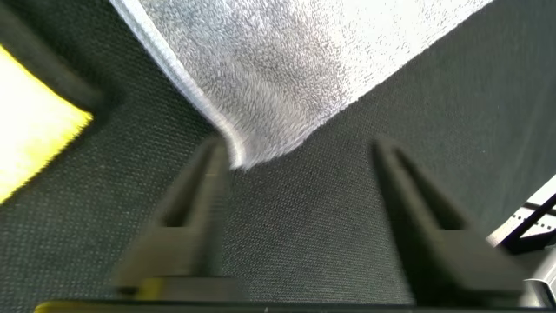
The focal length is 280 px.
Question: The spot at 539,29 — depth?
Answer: 21.1cm.

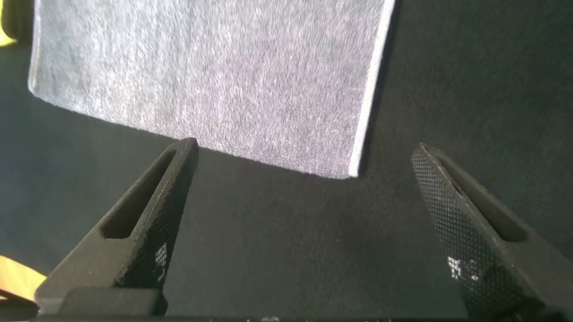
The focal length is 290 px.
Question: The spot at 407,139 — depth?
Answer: 19.4cm.

